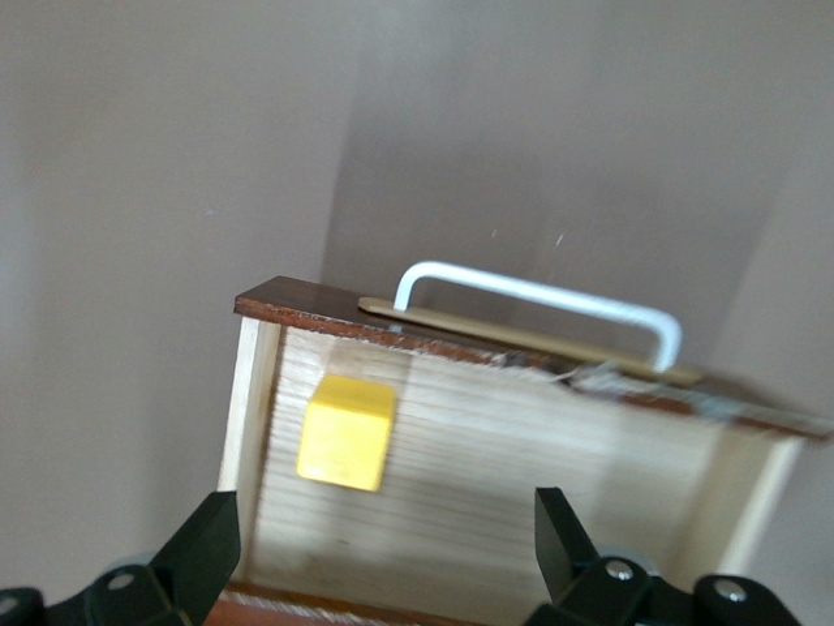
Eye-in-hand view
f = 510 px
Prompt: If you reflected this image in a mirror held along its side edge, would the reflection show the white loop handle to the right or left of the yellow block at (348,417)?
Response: left

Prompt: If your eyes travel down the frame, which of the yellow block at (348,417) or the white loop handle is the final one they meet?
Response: the yellow block

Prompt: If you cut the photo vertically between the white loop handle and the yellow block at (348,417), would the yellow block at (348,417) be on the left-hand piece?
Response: yes

